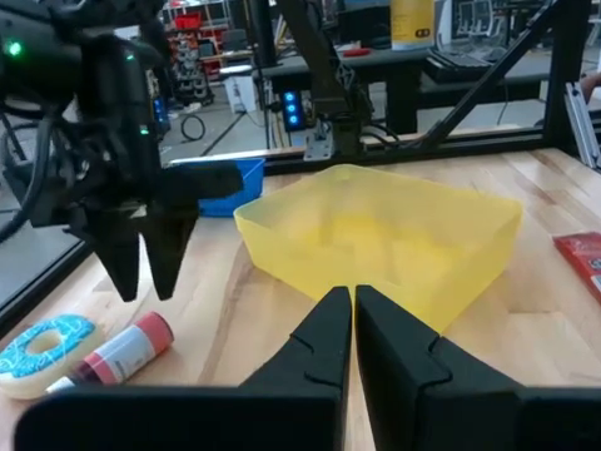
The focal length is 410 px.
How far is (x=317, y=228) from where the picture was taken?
537mm

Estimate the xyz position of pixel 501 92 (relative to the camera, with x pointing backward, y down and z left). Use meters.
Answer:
(-0.955, -0.322, -0.485)

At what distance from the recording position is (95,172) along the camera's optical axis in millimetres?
291

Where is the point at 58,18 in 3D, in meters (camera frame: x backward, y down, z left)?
(-0.276, -0.139, 0.162)

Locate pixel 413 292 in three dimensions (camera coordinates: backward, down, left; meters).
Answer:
(-0.293, 0.049, -0.083)

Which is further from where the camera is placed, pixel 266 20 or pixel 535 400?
pixel 266 20

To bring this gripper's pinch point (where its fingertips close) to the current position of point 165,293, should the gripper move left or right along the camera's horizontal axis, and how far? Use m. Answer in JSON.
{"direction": "left", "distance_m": 0.122}

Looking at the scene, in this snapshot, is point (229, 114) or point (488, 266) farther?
point (229, 114)

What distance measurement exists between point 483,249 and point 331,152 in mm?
453

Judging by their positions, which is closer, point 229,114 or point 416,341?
point 416,341

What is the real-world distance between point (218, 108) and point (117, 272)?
4761 mm

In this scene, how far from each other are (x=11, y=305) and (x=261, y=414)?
0.512 meters

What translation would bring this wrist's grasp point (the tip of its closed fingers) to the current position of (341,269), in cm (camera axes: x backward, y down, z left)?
(-22.7, 1.7, -2.0)

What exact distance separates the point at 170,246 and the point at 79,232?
0.076m

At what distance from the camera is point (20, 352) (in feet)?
1.135

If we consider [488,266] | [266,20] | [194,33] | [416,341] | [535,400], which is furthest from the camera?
[194,33]

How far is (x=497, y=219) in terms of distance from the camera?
399mm

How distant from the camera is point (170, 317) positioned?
1.336 ft

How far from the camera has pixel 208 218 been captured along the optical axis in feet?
2.033

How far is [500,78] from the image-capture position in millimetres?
673

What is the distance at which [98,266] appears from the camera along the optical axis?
52.7 centimetres

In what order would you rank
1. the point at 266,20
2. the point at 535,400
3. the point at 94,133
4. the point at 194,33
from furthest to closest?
the point at 194,33 > the point at 266,20 > the point at 94,133 > the point at 535,400

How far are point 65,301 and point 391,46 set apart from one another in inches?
38.97

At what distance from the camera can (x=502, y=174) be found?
62.0cm

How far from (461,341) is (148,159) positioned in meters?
0.284

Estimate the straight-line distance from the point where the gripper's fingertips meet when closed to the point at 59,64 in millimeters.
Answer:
268

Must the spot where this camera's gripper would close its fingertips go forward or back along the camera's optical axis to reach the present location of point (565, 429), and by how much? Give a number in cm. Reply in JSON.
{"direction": "back", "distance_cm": 7.4}
